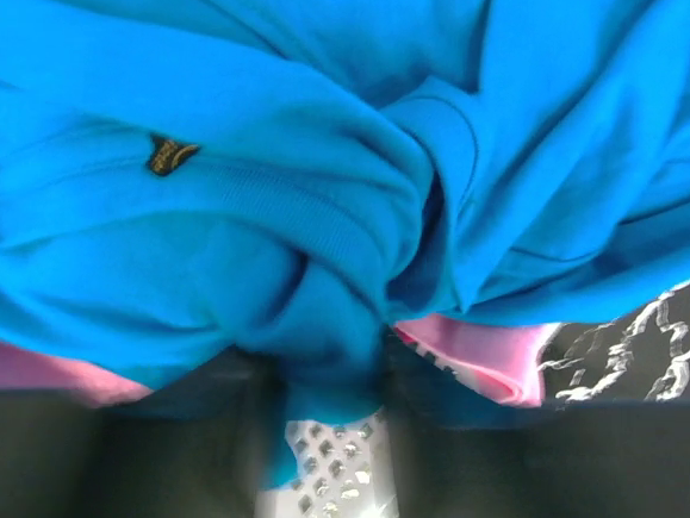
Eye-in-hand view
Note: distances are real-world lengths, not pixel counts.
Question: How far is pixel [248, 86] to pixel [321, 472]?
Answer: approx. 252mm

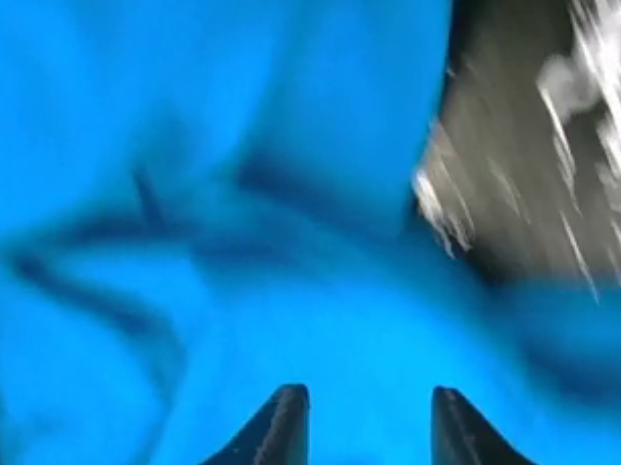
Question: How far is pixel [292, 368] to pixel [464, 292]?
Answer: approx. 60mm

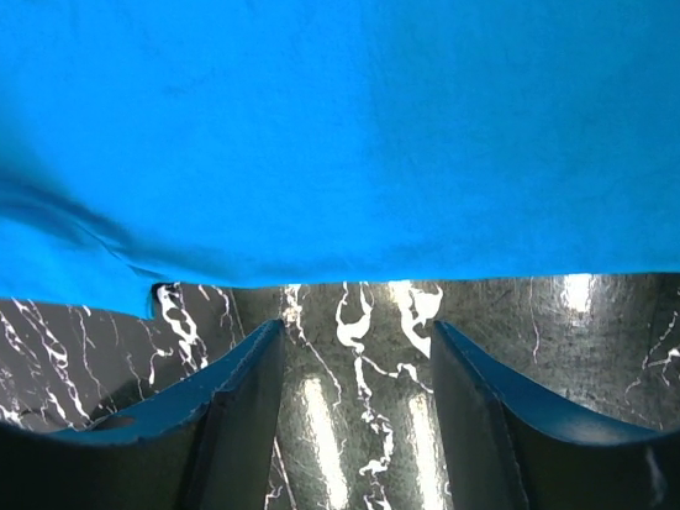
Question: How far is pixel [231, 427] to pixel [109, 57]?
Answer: approx. 234mm

